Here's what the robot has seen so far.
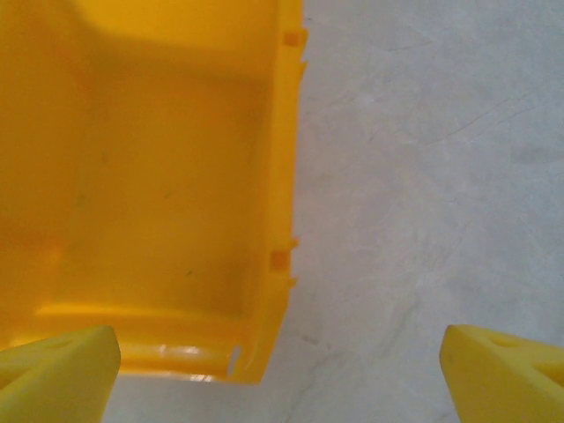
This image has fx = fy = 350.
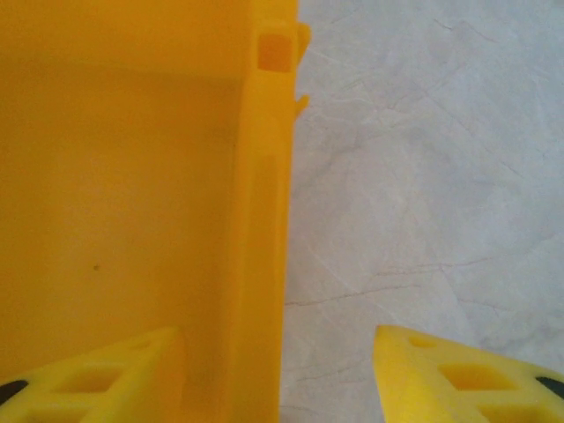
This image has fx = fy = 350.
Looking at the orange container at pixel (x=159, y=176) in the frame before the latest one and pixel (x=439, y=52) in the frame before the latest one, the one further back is pixel (x=439, y=52) in the frame before the latest one.
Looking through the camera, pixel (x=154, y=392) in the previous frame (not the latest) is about 18.1 cm away.
